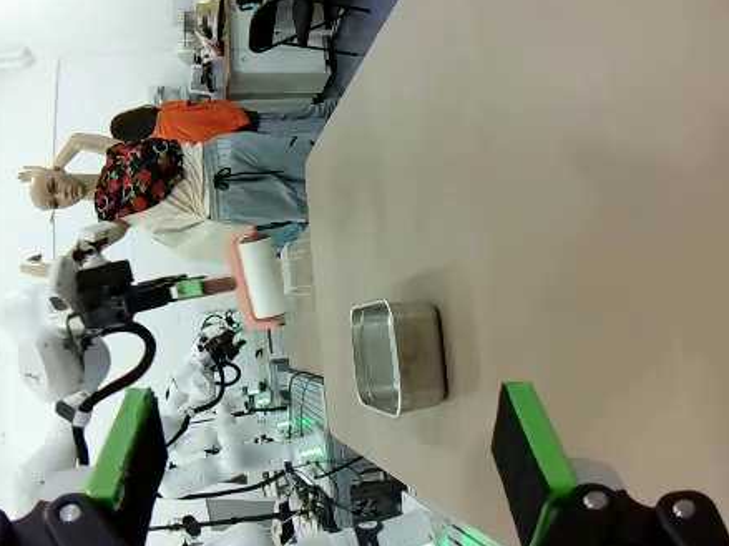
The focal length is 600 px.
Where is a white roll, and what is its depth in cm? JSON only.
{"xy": [261, 269], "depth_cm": 75.4}
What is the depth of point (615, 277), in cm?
35.1
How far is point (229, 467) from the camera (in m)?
2.047
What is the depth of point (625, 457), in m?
0.338
